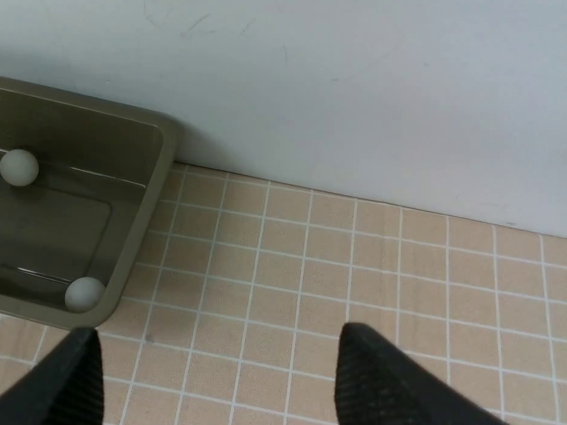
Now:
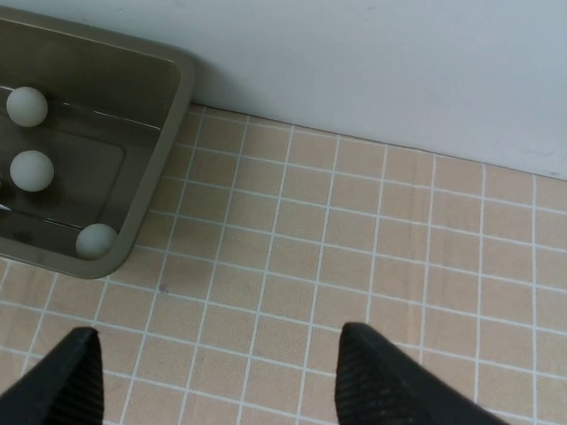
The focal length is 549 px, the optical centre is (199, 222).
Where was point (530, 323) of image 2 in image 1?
[496, 366]
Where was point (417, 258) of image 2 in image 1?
[388, 305]
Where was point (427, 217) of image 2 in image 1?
[396, 266]
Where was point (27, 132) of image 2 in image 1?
[18, 191]
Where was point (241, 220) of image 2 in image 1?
[223, 271]
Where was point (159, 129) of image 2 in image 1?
[144, 186]
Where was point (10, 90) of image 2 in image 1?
[3, 151]
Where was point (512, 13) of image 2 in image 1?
[459, 84]
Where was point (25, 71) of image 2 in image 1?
[18, 134]
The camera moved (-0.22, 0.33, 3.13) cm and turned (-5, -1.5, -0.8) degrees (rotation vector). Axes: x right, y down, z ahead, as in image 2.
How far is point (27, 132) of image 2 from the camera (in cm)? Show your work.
Same point in image 1: (18, 191)
Lens distortion: small
With the camera's turn undone = (18, 191) rotated by (5, 1.5, 0.8) degrees = (33, 141)
Parallax in y = 141 - 132 = 9 px, too small to triangulate
Depth by eye ≈ 58.2 cm
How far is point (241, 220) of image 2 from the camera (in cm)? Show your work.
Same point in image 1: (223, 271)
Lens distortion: small
With the camera's turn undone = (223, 271) rotated by (5, 1.5, 0.8) degrees = (237, 223)
Parallax in x = 237 - 241 = -4 px, too small to triangulate
Depth by eye ≈ 53.5 cm
